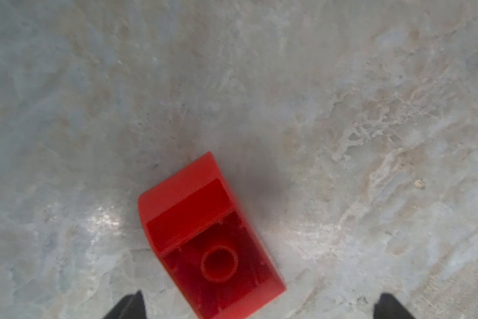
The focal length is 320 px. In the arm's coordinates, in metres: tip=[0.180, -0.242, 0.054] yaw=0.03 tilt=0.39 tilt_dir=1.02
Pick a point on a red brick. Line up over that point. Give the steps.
Red brick: at (212, 246)
Spot straight below the gripper: (247, 263)
Error right in the image ≈ -0.012 m
Error up in the image ≈ 0.008 m
Image right, in the arm's axes = (cos(yaw), sin(yaw)) = (cos(0.03), sin(0.03)) = (1.000, 0.030)
Image up, in the arm's axes = (-sin(yaw), cos(yaw)) = (-0.030, 1.000)
Move = error right · image right + error up · image up = -0.012 · (1.000, 0.030) + 0.008 · (-0.030, 1.000) = (-0.012, 0.008) m
Goal = tip + move = (0.180, -0.242) + (-0.012, 0.008) = (0.168, -0.234) m
Length of the move = √((-0.012)² + 0.008²) = 0.014 m
Lined up already (within 0.02 m)? 0.014 < 0.02, so yes
